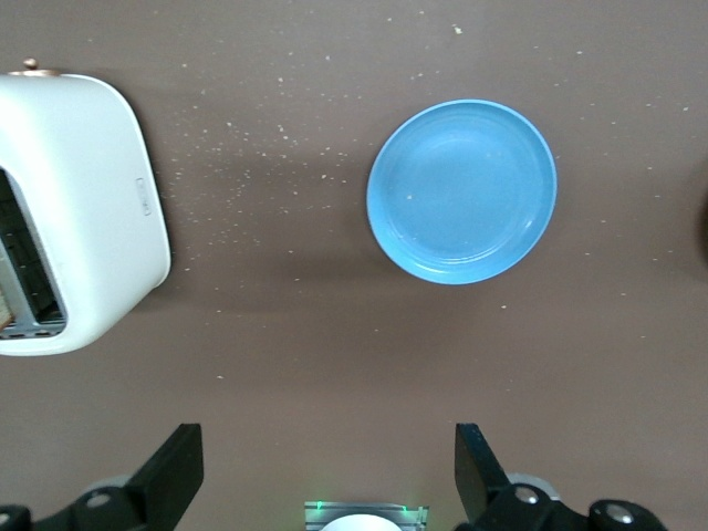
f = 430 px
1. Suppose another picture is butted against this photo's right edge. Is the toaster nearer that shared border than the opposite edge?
No
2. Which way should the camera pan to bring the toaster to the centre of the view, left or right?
Left
